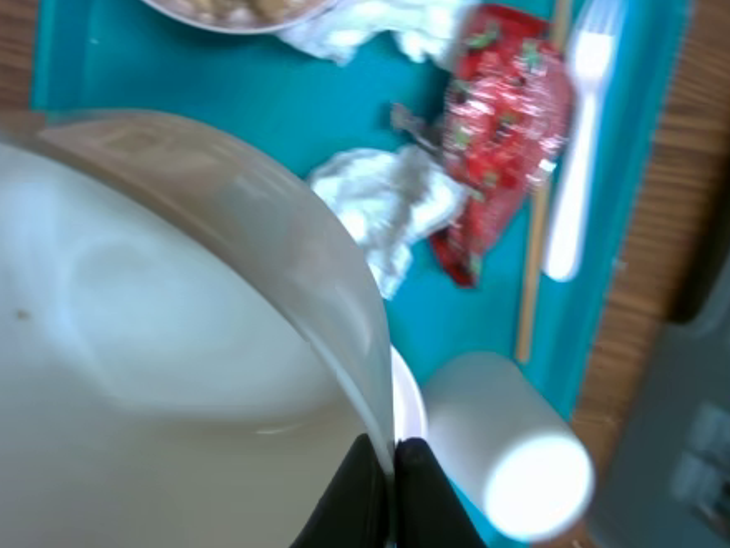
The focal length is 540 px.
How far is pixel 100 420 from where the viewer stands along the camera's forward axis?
13.9 centimetres

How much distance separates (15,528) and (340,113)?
0.211 m

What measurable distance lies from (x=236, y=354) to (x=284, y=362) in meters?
0.013

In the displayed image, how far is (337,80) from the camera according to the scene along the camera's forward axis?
10.50 inches

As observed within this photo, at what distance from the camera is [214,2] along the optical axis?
23.5 cm

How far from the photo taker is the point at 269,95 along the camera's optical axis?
0.262 meters

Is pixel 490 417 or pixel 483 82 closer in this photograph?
pixel 483 82

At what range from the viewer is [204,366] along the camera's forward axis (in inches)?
5.56

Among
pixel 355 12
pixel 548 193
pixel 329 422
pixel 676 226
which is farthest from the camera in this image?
pixel 676 226

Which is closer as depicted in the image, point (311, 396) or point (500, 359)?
point (311, 396)

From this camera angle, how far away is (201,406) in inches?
5.70

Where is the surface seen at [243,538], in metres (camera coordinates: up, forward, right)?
(-0.064, 0.131, -0.029)

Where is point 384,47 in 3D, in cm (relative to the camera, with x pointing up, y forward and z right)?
(11.3, 26.7, 1.0)

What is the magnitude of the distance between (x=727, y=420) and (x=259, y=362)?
11.03 inches

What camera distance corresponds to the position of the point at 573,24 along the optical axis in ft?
0.927

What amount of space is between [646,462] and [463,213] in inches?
8.50

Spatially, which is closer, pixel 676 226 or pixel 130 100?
pixel 130 100

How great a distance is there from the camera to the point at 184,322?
13.7 cm

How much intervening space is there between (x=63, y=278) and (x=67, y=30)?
0.157m

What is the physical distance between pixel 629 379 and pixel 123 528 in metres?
0.324

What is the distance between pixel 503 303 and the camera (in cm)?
31.6

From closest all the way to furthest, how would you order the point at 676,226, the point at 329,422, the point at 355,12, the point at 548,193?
the point at 329,422, the point at 355,12, the point at 548,193, the point at 676,226

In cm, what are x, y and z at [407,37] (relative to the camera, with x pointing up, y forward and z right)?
(10.9, 24.7, 2.0)
